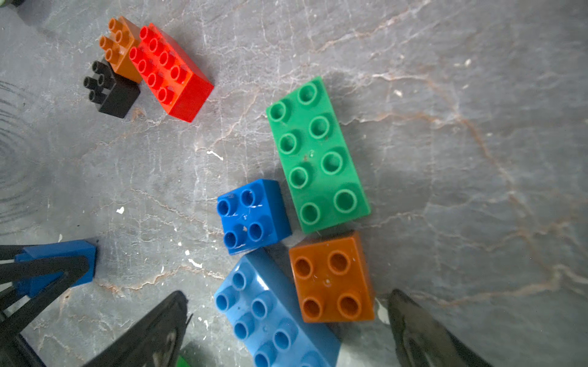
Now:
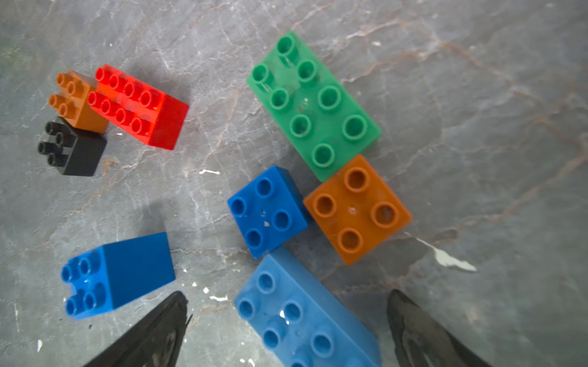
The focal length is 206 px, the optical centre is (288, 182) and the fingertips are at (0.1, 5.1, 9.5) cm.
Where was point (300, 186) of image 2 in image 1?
[286, 199]
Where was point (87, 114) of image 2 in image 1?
[127, 65]
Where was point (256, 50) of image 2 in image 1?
[286, 55]
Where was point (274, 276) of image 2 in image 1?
[246, 275]
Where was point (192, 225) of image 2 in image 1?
[190, 195]
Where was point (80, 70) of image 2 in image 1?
[132, 15]
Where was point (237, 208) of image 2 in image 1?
[222, 209]
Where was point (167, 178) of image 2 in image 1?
[180, 146]
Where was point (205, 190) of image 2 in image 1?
[208, 169]
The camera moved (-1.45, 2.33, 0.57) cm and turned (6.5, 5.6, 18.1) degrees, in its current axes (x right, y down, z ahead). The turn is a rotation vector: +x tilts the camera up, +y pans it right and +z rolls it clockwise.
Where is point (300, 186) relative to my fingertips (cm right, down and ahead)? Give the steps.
In image 1: (286, 199)
Lens distortion: small
With the camera's turn undone = (286, 199) rotated by (-6.5, -5.6, -18.1) degrees = (275, 226)
Disparity in y = 226 − 186 = 40 px
Pixels from centre = 226 − 182 = 44 px
Depth = (focal length × move down − pixels from centre × move ahead) ÷ disparity = (206 × 2.33 − 44 × 0.57) ÷ 40 = (479.98 − 25.08) ÷ 40 = 454.9 ÷ 40 = 11.4 cm
Right of the camera = (x − centre x) × depth ÷ focal length = (300 − 288) × 11.4 ÷ 206 = 0.7 cm
Down from the camera = (y − centre y) × depth ÷ focal length = (186 − 182) × 11.4 ÷ 206 = 0.2 cm
Offset = (right, down, depth) − fingertips = (0.7, 0.2, 11.4) − (0.1, 5.1, 9.5) = (0.6, -4.9, 1.9) cm
Between the fingers? no
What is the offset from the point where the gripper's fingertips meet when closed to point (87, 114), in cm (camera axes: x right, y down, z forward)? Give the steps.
In image 1: (127, 65)
Lens distortion: small, but non-square pixels can throw off triangulation
Estimated depth ≈ 15.3 cm
Right of the camera ≈ -15.0 cm
Down from the camera ≈ -4.7 cm
Offset = (right, down, depth) − fingertips = (-15.0, -4.7, 15.3) − (0.1, 5.1, 9.5) = (-15.1, -9.8, 5.8) cm
Between the fingers? no
